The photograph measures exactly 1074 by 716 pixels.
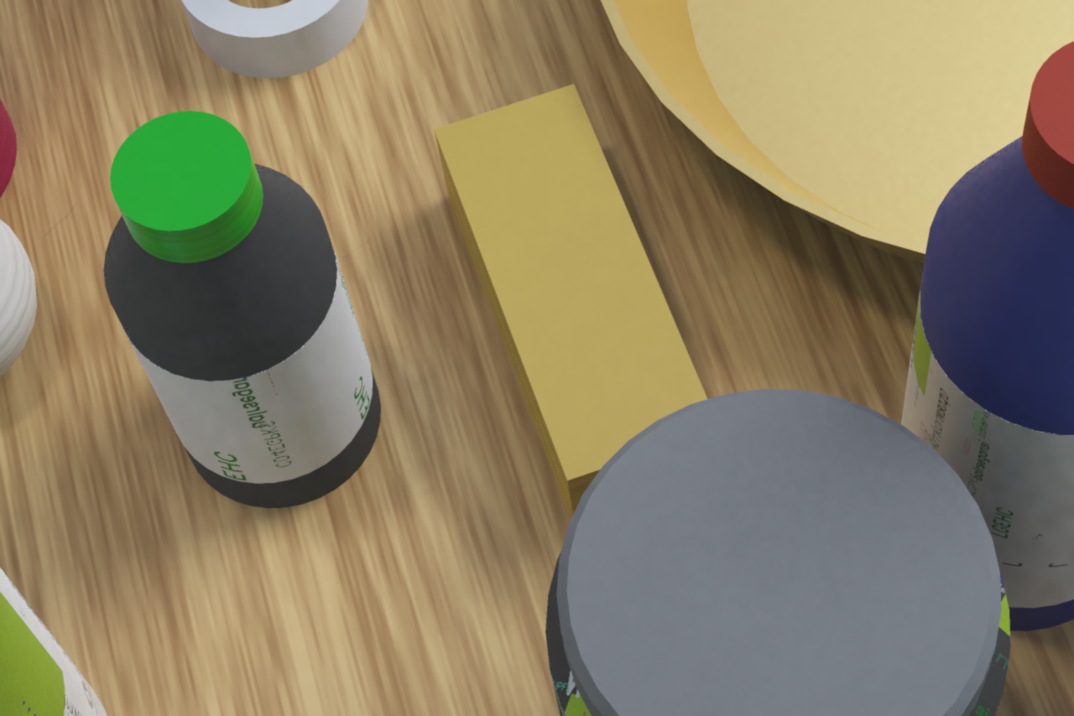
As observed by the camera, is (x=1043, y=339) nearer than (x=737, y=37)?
Yes

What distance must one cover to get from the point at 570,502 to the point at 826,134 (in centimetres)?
13.2

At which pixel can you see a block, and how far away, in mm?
(565, 281), 538 mm

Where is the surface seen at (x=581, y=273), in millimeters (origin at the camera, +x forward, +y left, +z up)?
(538, -11, 21)

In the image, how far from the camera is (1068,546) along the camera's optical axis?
0.475 metres

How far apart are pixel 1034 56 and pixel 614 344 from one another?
0.500 feet

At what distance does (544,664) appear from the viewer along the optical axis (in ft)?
1.722

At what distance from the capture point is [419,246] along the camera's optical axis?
0.583 meters

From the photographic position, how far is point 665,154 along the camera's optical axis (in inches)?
23.26

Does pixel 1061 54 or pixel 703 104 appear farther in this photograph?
pixel 703 104

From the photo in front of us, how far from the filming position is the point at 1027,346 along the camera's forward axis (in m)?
0.410

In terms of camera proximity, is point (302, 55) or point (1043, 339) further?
point (302, 55)

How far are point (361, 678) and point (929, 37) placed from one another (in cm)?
23.2

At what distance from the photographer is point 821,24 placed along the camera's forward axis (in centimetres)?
60.2

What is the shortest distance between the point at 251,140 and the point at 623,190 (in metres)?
0.104

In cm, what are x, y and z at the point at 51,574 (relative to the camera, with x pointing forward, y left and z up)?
(54.7, 12.1, -5.4)

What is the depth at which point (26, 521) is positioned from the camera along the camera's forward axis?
554mm

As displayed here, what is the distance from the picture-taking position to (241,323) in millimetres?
477
